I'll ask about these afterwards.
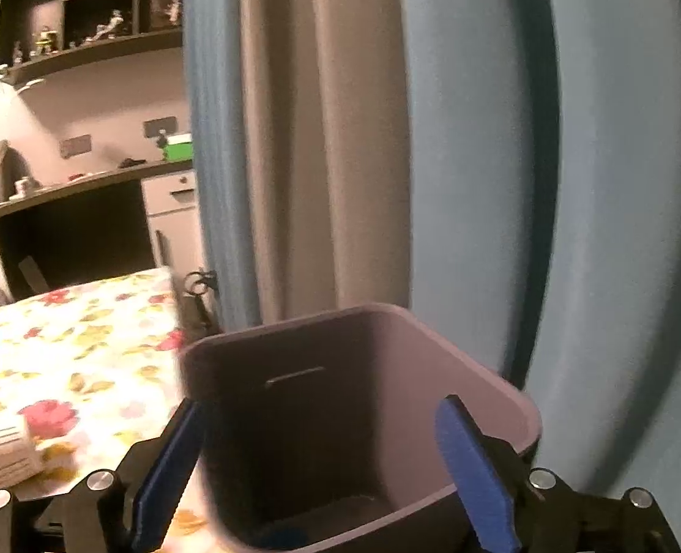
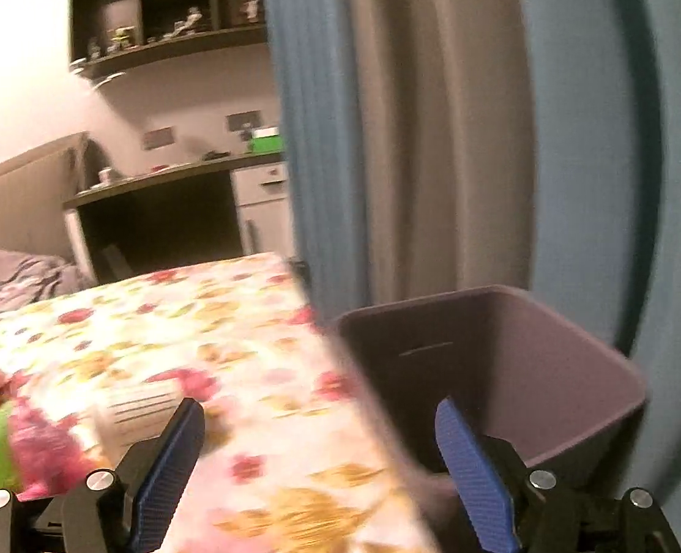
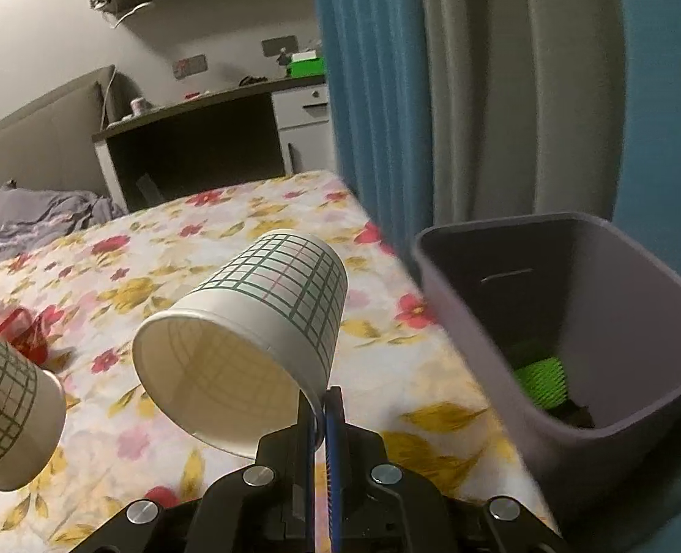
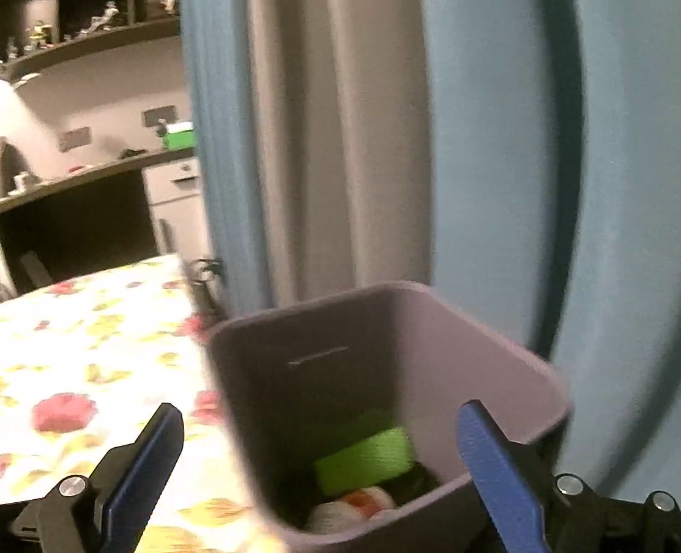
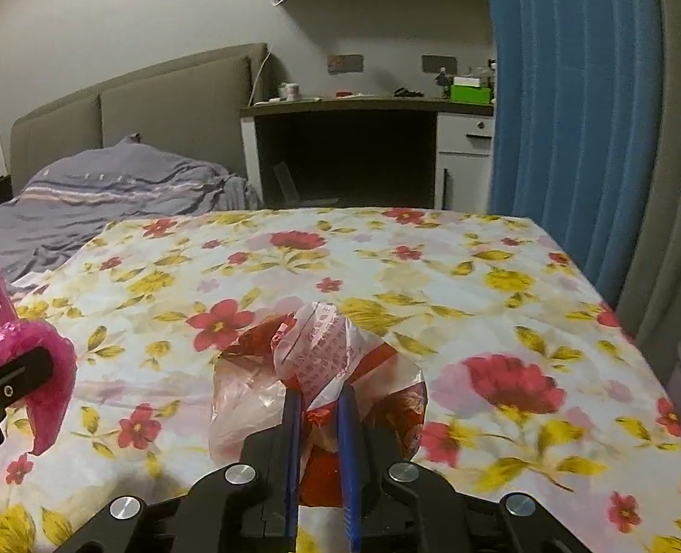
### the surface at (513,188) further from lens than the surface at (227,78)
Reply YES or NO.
NO

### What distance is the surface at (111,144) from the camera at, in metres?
approx. 1.617 m

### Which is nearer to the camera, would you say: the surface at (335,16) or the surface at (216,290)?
the surface at (216,290)

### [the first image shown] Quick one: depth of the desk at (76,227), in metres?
approx. 1.360 m

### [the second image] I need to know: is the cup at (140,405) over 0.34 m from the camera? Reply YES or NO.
NO

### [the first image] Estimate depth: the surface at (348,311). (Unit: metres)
approx. 0.391 m

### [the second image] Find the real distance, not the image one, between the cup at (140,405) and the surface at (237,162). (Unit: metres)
approx. 1.271 m

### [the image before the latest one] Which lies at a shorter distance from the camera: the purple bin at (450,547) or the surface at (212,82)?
the purple bin at (450,547)

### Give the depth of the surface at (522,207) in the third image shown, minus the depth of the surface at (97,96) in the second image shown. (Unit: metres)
-1.068 m

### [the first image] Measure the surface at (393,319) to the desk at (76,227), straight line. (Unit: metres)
approx. 1.572 m

